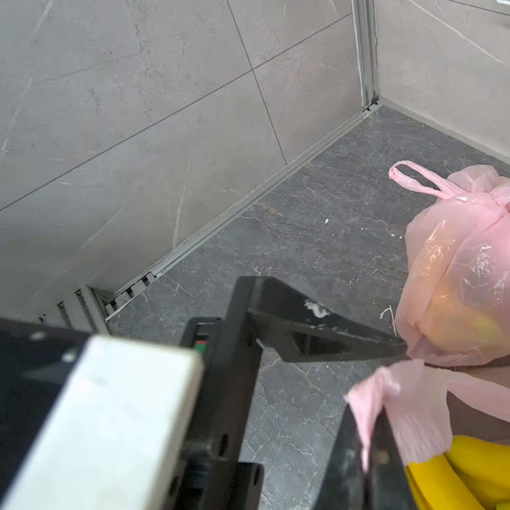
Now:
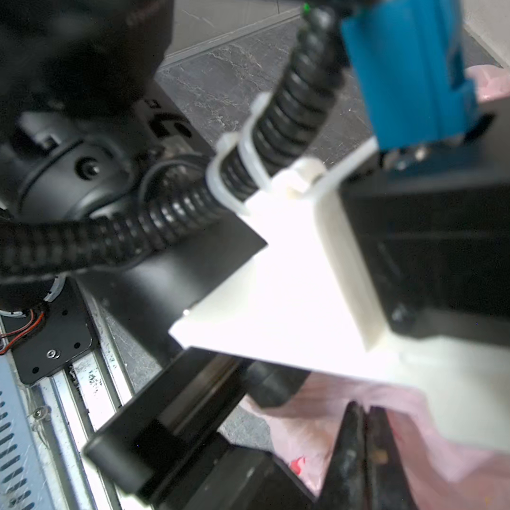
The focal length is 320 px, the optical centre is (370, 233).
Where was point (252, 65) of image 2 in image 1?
[274, 216]
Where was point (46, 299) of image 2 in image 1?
hidden
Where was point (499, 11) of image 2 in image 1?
[466, 110]
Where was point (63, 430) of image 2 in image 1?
out of view
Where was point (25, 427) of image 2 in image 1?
out of view
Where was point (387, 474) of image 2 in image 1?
on the gripper
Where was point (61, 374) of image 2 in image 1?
out of view
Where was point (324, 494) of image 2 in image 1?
on the gripper
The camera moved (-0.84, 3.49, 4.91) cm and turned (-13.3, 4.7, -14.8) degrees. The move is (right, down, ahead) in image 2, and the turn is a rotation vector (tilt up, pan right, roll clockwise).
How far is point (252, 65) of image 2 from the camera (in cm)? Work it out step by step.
In image 1: (274, 216)
Lens distortion: small, but non-square pixels can throw off triangulation
Depth ≈ 52.2 cm
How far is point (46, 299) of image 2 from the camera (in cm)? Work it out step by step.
In image 1: hidden, so can't triangulate
Depth ≈ 34.8 cm
